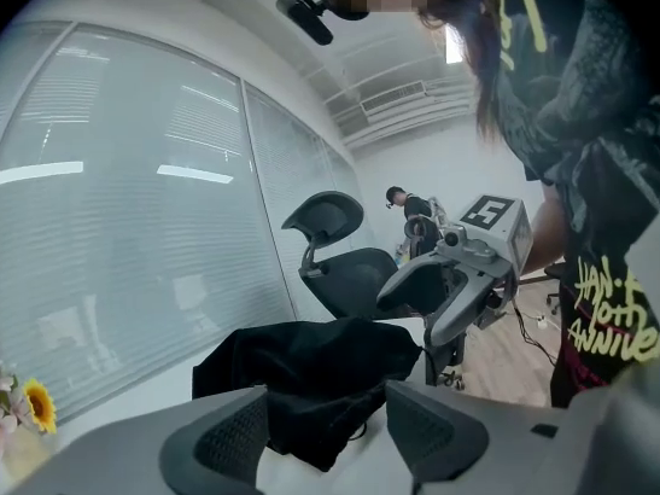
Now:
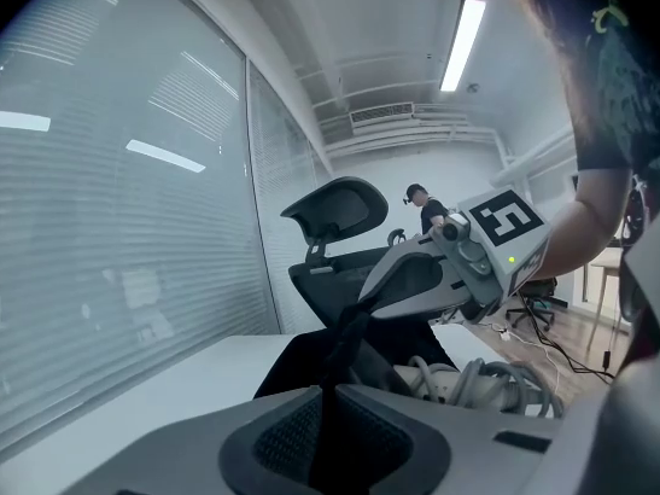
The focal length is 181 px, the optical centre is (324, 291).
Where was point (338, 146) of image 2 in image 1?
[356, 137]
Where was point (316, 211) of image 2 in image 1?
[307, 222]
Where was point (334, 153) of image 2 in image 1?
[354, 144]
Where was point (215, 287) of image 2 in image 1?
[237, 291]
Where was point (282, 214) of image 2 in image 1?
[283, 226]
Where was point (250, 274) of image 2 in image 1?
[268, 273]
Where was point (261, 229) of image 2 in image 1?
[273, 234]
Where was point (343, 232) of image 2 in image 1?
[330, 237]
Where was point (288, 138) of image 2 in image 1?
[299, 141]
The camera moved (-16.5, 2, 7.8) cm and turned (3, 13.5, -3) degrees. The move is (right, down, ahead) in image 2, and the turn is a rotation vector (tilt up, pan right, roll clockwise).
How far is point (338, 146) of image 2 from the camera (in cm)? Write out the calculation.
Same point in image 1: (356, 137)
Lens distortion: too large to triangulate
Depth by eye ≈ 239.3 cm
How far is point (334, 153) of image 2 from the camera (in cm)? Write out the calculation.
Same point in image 1: (354, 144)
Lens distortion: too large to triangulate
Depth by eye ≈ 253.6 cm
